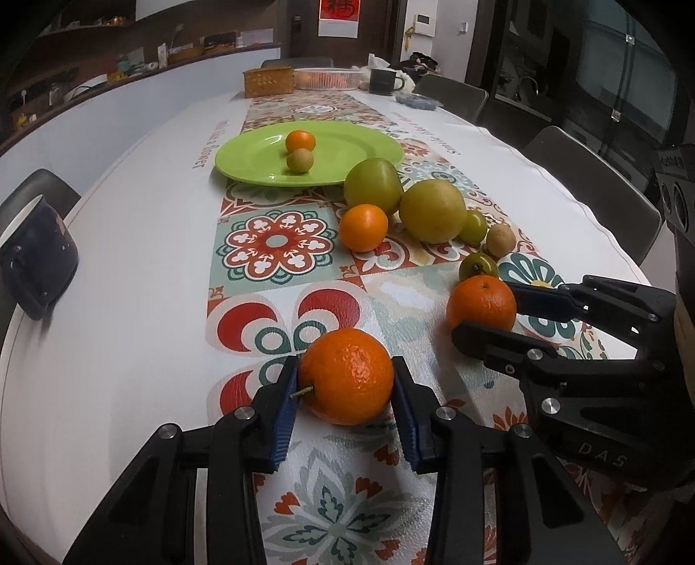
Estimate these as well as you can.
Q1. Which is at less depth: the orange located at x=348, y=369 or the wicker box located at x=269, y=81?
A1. The orange.

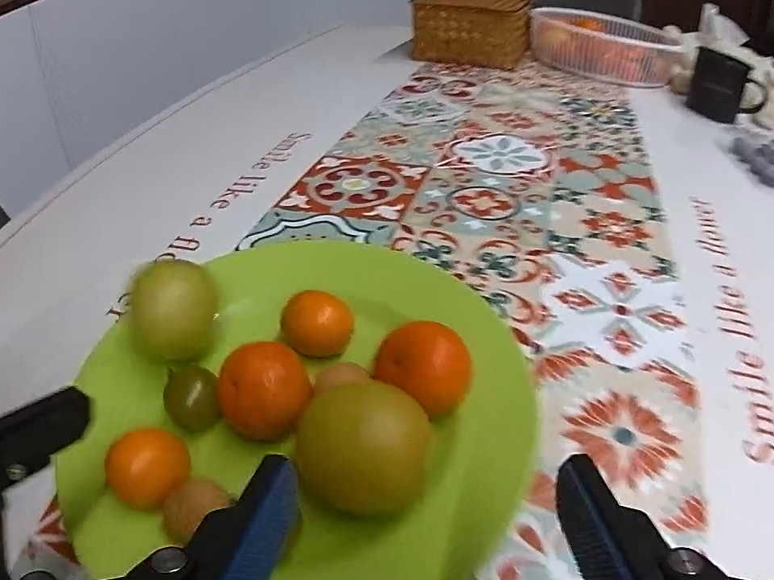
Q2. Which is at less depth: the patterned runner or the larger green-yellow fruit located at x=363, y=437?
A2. The larger green-yellow fruit.

